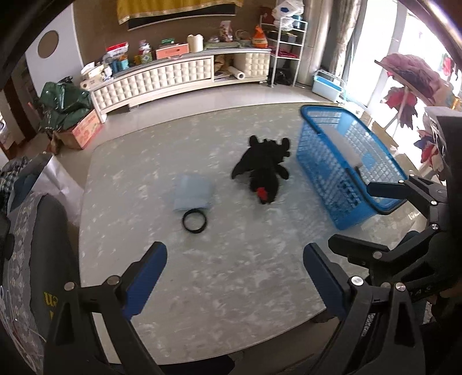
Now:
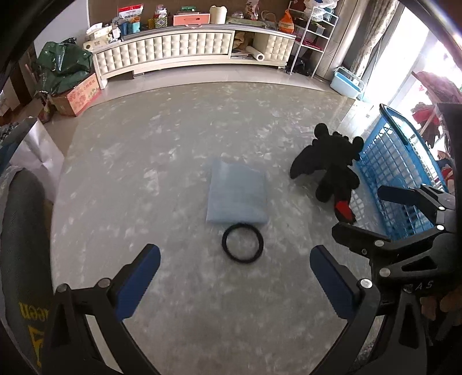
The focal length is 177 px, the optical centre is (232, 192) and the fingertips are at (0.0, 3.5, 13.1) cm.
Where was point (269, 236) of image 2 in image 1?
[212, 216]
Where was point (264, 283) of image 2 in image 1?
[207, 246]
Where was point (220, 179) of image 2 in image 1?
[182, 186]
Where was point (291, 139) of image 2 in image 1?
[237, 151]
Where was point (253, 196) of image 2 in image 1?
[202, 193]
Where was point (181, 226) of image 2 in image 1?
[160, 215]
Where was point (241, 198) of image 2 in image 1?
[194, 195]
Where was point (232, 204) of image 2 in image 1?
[188, 199]
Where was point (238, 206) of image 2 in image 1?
[192, 199]
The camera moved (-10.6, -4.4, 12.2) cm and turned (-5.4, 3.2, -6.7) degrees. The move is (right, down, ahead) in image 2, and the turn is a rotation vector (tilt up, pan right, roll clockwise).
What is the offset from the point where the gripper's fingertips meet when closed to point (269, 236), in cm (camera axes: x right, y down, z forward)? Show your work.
Same point in image 1: (212, 216)
Lens distortion: small
Corrected for the turn = (212, 216) rotated by (5.4, -3.2, 6.7) degrees = (200, 196)
Parallax in x = 200 - 269 = -69 px
Pixels from centre = 200 - 232 = -32 px
Depth = (focal length * move right - pixels from centre * move ahead) / parallax = (177 * (-10.6) - (-32) * 12.2) / (-69) = (-1876.2 - (-390.4)) / (-69) = -1485.8 / (-69) = 21.5 cm
Right of the camera ~ 4.7 cm
Down from the camera ~ 5.6 cm
Offset = (right, down, depth) - fingertips = (4.7, 5.6, 21.5) - (0.0, 3.5, 13.1) = (4.7, 2.1, 8.4) cm
If I closed now, would that point be between the fingertips? no
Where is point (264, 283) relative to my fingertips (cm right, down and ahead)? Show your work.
Same point in image 1: (207, 246)
Lens distortion: large, but it mostly cancels out here
Corrected for the turn = (207, 246) rotated by (5.4, -3.2, 6.7) degrees = (192, 225)
Parallax in x = 192 - 264 = -72 px
Pixels from centre = 192 - 232 = -40 px
Depth = (focal length * move right - pixels from centre * move ahead) / parallax = (177 * (-10.6) - (-40) * 12.2) / (-72) = (-1876.2 - (-488)) / (-72) = -1388.2 / (-72) = 19.3 cm
Right of the camera ~ 3.9 cm
Down from the camera ~ 11.2 cm
Offset = (right, down, depth) - fingertips = (3.9, 11.2, 19.3) - (0.0, 3.5, 13.1) = (3.9, 7.7, 6.2) cm
If I closed now, would that point be between the fingertips? no
